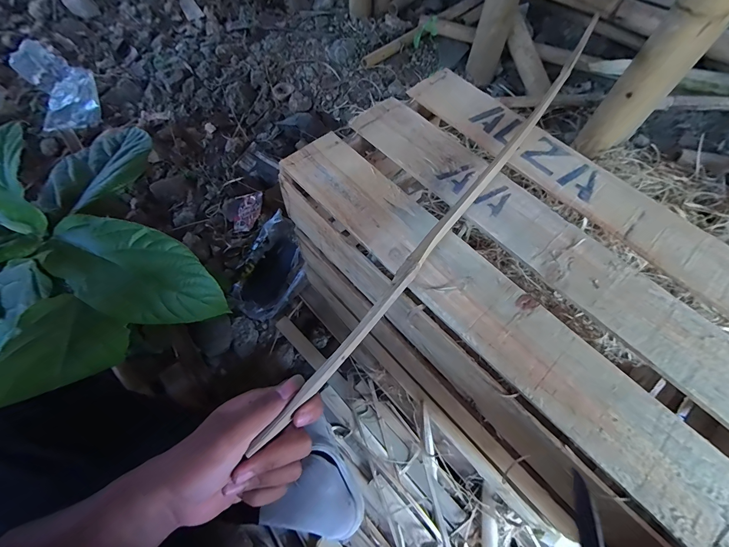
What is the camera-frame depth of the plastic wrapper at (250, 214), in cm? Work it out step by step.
Edges: (254, 192), (243, 232)
Real span across the line of sight ≈ 10.7 cm
Apparent span = sqrt((254 - 243)^2 + (232 - 192)^2) = 41 px
Focal length ≈ 330 px
Distance = focal length * real span / apparent span = 330 * 10.7 / 41 = 86.1 cm
